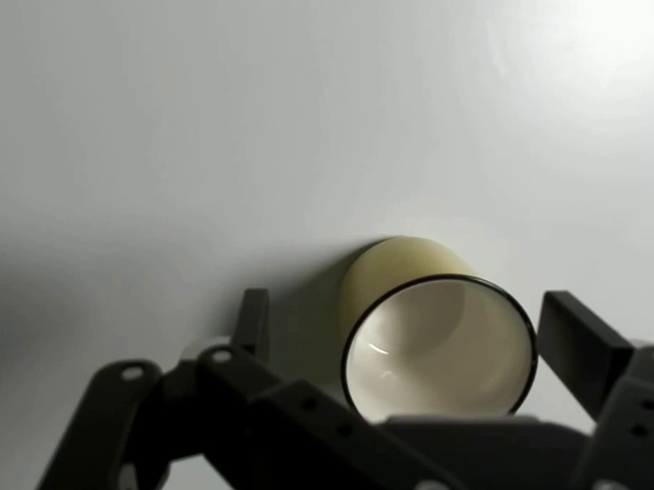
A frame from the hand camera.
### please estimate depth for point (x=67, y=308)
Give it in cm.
32.2 centimetres.

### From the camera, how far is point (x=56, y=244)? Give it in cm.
30.8 centimetres.

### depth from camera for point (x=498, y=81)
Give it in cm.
29.3 centimetres.

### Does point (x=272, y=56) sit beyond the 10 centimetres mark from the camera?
Yes.

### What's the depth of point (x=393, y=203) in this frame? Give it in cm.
31.3 centimetres.

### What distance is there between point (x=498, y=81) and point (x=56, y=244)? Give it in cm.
28.2 centimetres.

